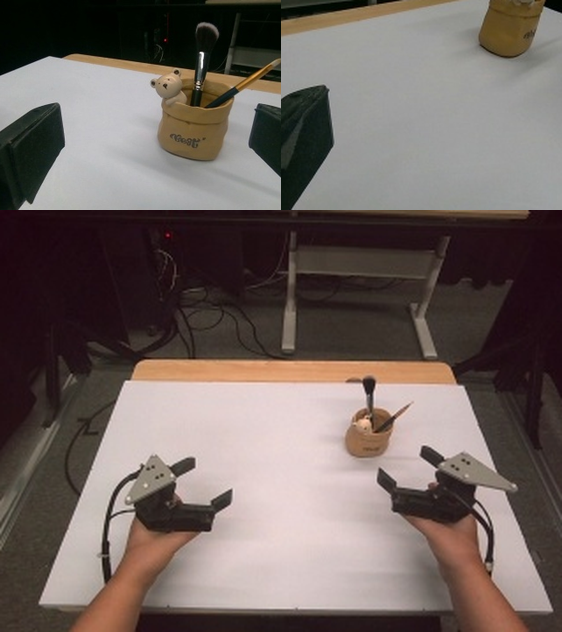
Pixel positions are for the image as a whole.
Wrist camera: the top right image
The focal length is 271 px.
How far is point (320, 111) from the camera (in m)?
0.078
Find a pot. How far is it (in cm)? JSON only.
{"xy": [511, 24], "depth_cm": 35.2}
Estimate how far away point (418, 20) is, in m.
0.461
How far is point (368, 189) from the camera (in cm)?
19.3
